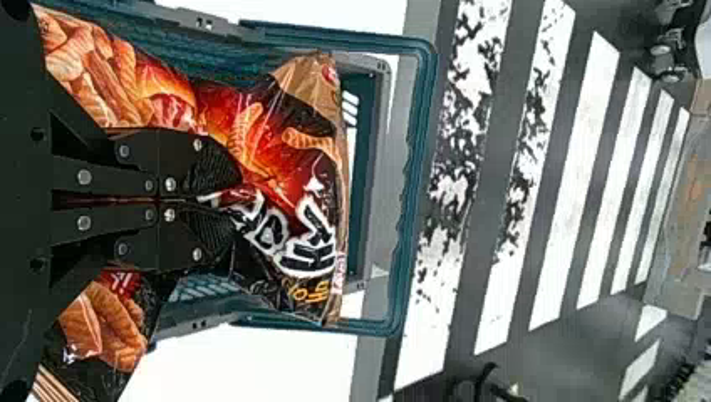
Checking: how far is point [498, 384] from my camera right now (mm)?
2639 mm

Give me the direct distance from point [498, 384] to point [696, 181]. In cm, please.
498.3 cm

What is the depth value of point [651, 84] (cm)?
343.2 cm

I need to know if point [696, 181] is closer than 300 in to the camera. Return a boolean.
true

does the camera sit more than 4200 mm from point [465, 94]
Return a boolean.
false

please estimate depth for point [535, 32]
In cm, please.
205.0 cm

